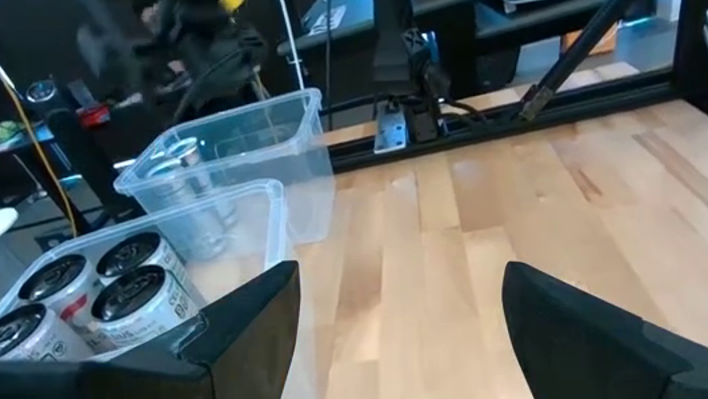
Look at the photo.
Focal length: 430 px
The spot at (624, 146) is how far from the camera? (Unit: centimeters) 54.5
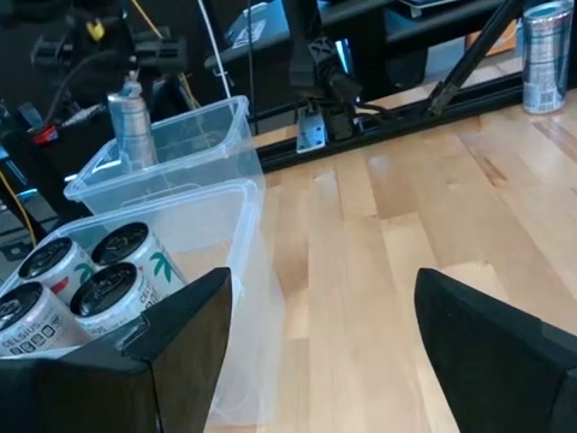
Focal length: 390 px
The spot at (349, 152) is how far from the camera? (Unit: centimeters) 65.6
